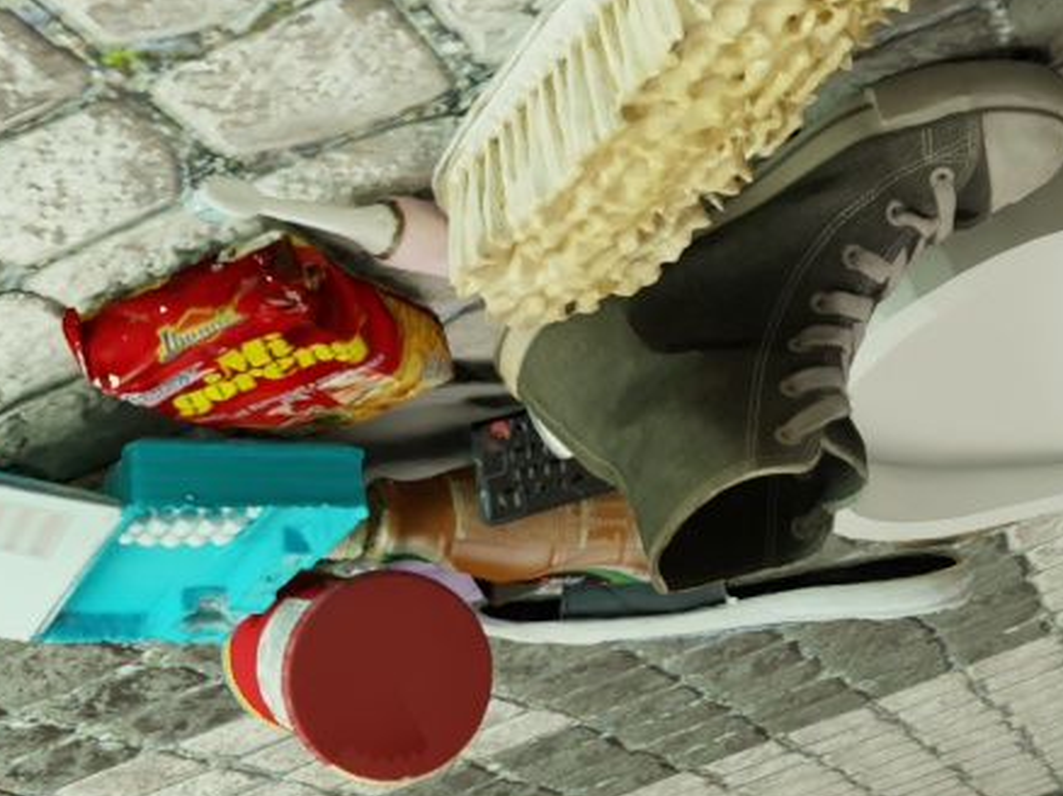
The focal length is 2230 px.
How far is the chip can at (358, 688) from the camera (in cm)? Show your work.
Edge pixels: (225, 671), (494, 671)
Actual size across the line of sight ≈ 12.0 cm
Apparent size = 494 − 225 = 269 px
Distance = focal length × actual size / apparent size = 2230 × 12.0 / 269 = 99.5 cm
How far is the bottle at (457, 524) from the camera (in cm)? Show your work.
Edge pixels: (350, 532), (647, 571)
Actual size across the line of sight ≈ 13.2 cm
Apparent size = √((647 − 350)² + (571 − 532)²) = 300 px
Distance = focal length × actual size / apparent size = 2230 × 13.2 / 300 = 98.1 cm
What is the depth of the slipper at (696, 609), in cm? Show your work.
Edge pixels: (483, 625), (969, 577)
Actual size across the line of sight ≈ 25.5 cm
Apparent size = √((969 − 483)² + (625 − 577)²) = 488 px
Distance = focal length × actual size / apparent size = 2230 × 25.5 / 488 = 116.5 cm
